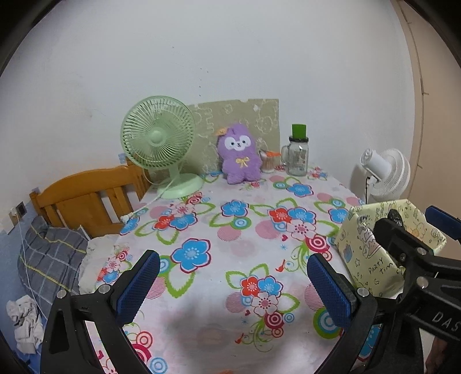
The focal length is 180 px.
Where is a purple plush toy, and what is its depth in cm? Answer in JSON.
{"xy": [242, 162], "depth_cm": 57.4}
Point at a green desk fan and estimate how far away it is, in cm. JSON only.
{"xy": [159, 127], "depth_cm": 40.0}
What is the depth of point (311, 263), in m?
0.10
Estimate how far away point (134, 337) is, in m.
0.18
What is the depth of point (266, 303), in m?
0.23
